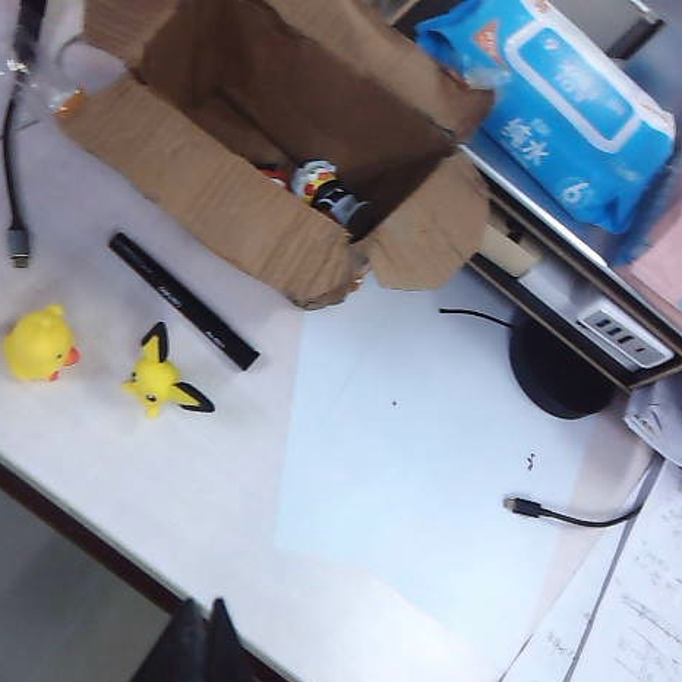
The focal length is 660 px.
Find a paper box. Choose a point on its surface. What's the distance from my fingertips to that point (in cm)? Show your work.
Where the fingertips would meet: at (208, 608), depth ≈ 9.6 cm
Paper box: at (218, 170), depth ≈ 40.8 cm
Forward = object depth − fingertip depth = 40.8 − 9.6 = 31.2 cm
Right of the fingertips ≈ -2.3 cm
Down from the fingertips ≈ -14.7 cm
Distance = √(forward² + right² + down²) = √(31.2² + (-2.3)² + (-14.7)²) = 34.6 cm
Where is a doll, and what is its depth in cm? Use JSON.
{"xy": [313, 182], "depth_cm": 50.4}
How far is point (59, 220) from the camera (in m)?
0.498
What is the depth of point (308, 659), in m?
0.435
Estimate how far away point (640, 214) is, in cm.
50.2
